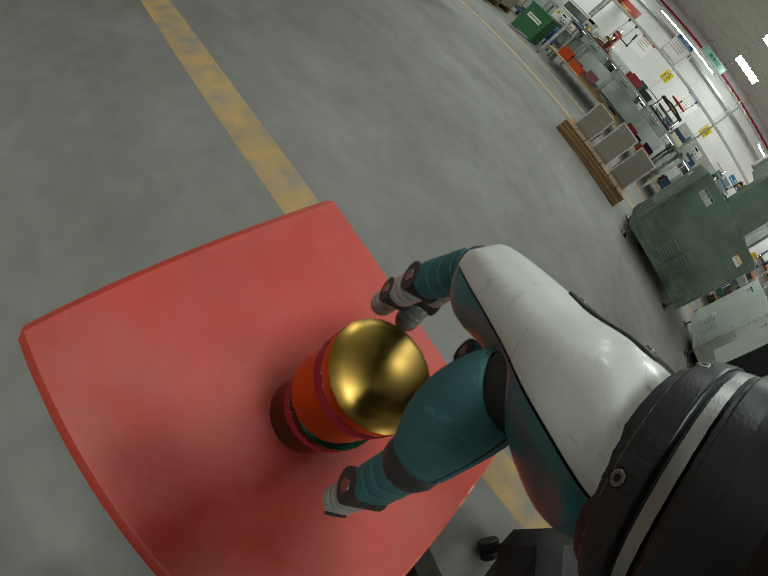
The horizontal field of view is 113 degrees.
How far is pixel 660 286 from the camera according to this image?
277.3 cm

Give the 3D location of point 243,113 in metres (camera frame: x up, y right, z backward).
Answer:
(0.481, -0.387, -0.953)

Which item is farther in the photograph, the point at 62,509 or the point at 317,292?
the point at 62,509

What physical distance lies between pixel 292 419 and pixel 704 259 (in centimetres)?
315.2

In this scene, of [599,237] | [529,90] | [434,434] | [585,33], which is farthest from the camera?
[585,33]

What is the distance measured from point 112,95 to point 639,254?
11.164 ft

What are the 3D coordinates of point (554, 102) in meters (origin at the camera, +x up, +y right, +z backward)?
(1.861, 1.710, -3.348)

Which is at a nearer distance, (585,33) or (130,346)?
(130,346)

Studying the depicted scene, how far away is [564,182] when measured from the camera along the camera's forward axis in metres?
2.213

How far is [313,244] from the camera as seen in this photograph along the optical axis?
0.306m

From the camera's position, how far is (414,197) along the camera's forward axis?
3.954 ft

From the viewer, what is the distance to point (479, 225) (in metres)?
1.354

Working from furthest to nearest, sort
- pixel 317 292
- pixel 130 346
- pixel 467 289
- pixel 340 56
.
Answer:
pixel 340 56 → pixel 317 292 → pixel 130 346 → pixel 467 289

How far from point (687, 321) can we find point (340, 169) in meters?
3.790

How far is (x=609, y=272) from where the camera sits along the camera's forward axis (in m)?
2.013

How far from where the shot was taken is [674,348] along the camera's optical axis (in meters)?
2.363

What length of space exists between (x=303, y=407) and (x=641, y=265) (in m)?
3.186

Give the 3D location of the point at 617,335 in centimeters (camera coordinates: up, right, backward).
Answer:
(-1.1, 5.5, -8.0)

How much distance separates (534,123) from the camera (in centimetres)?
245.6

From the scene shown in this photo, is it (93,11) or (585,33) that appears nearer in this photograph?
(93,11)

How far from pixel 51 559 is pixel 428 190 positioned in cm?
136.3

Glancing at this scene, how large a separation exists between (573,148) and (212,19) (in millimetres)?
2762

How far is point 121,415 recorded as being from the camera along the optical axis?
0.576ft
